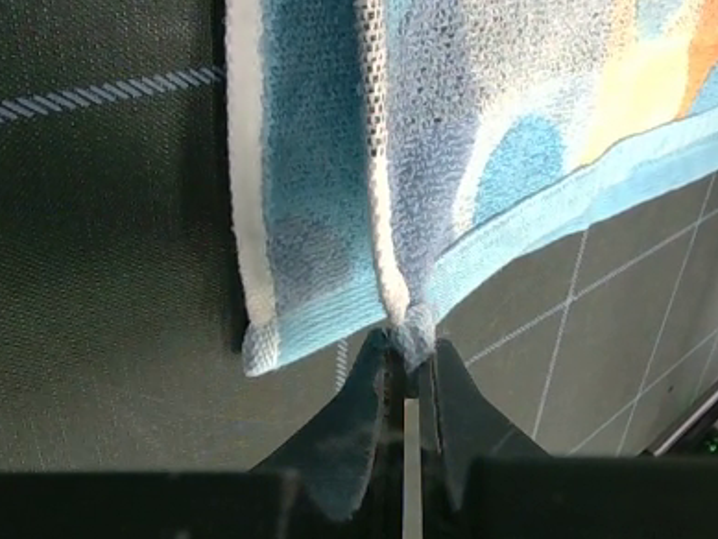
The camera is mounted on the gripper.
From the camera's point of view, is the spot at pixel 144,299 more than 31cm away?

No.

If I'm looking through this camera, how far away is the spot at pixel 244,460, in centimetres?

Close to 18cm.

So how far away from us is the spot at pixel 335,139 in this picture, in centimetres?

About 14cm.

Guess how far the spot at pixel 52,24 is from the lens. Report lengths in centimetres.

The depth is 11cm.

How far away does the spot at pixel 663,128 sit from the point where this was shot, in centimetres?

Close to 23cm.

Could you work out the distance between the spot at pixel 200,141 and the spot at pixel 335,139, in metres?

Roughly 0.03m.

